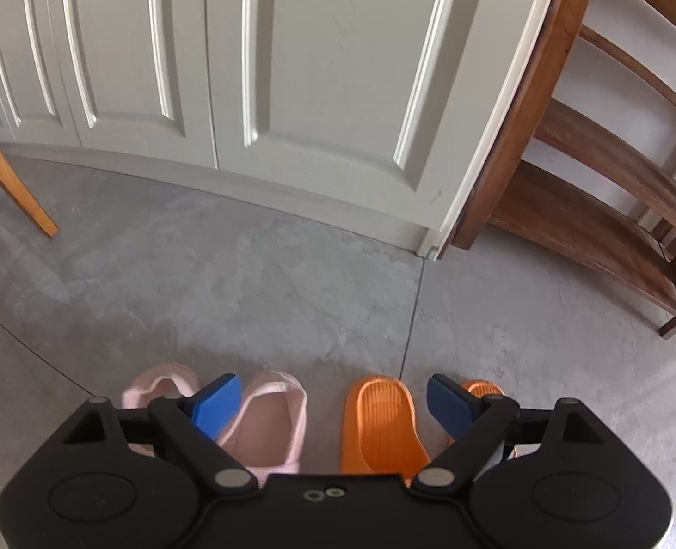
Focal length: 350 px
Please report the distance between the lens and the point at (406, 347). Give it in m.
0.475 metres, roughly.

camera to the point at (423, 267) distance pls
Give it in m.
Roughly 0.566 metres from the viewpoint.

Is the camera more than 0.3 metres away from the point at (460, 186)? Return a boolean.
True

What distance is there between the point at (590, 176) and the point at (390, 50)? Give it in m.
Close to 0.677 metres.

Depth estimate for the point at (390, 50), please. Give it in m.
It's 0.335 metres away.

